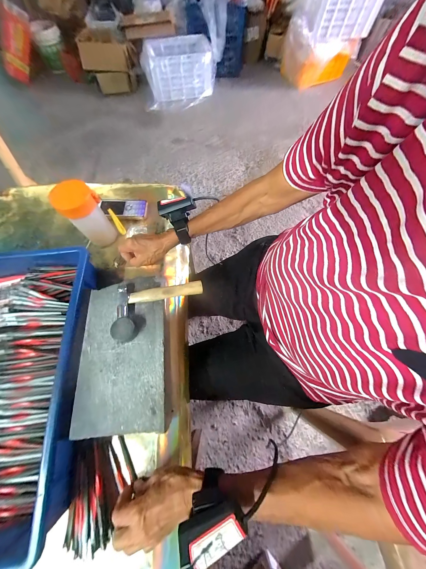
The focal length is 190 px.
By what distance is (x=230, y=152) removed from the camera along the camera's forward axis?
55.68 inches

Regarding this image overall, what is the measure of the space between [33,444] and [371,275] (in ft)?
1.590

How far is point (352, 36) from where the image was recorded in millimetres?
1474

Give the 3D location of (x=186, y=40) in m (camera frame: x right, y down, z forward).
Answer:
(-0.212, -1.953, 1.528)

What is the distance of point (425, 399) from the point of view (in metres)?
0.151

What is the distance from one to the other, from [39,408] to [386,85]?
1.790 ft

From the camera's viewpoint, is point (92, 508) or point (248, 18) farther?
point (248, 18)

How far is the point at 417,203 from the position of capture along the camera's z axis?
0.439 feet

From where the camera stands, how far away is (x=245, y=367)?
419 millimetres

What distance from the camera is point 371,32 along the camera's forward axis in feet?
5.161

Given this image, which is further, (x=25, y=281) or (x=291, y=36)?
(x=291, y=36)

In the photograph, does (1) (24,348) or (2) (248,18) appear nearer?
(1) (24,348)

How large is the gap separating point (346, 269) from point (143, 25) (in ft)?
7.537

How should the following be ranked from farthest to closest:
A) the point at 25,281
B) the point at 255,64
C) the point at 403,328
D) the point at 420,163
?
the point at 255,64
the point at 25,281
the point at 403,328
the point at 420,163

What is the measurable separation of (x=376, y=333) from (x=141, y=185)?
0.583 metres

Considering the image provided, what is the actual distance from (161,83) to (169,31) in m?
0.395

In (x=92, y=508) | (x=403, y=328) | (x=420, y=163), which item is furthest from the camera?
(x=92, y=508)

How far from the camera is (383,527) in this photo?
6.75 inches

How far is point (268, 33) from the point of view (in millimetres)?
1683

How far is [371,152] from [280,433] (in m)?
0.917

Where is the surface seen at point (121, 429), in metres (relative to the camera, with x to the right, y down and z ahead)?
(-0.129, 0.205, 0.270)

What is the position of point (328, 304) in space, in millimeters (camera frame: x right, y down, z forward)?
(132, 22, 218)

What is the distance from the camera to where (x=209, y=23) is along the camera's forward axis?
4.958ft
